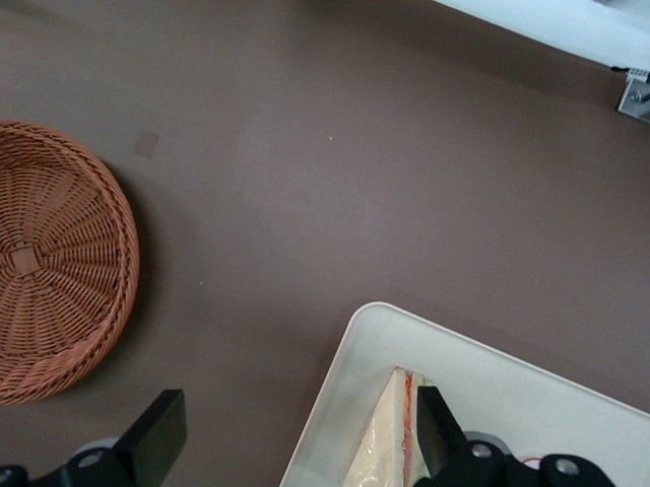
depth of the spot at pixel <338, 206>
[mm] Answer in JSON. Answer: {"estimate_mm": 447}
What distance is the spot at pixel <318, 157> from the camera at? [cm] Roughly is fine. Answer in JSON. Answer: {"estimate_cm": 45}
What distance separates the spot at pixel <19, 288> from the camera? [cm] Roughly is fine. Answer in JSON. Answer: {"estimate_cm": 44}
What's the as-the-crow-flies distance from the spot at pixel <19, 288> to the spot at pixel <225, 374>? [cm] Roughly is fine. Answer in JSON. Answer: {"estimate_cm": 25}
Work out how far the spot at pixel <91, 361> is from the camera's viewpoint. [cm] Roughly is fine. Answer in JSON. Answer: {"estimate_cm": 39}
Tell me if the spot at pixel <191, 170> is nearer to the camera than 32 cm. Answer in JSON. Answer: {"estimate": false}
